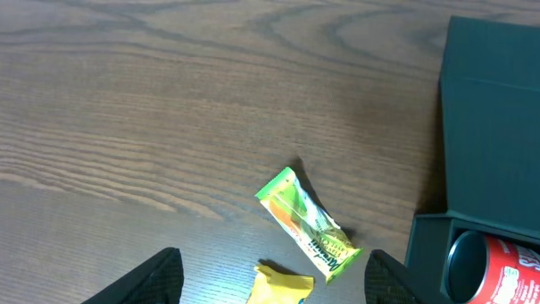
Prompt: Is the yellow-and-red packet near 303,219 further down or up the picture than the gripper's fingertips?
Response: up

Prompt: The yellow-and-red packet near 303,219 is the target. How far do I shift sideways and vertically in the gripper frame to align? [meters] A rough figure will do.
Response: right: 0.03 metres, then down: 0.12 metres

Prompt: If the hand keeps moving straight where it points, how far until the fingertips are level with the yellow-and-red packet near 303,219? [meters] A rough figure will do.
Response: approx. 0.18 metres

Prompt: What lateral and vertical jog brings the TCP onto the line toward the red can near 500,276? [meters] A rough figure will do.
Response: right: 0.18 metres, then down: 0.11 metres

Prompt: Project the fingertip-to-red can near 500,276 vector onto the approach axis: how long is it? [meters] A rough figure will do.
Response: approx. 0.10 metres

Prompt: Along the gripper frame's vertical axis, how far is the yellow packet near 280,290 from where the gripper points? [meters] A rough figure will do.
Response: down: 0.17 metres

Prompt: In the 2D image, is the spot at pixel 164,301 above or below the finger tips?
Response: below

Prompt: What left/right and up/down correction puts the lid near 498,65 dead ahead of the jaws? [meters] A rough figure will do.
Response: right: 0.26 metres, then up: 0.03 metres

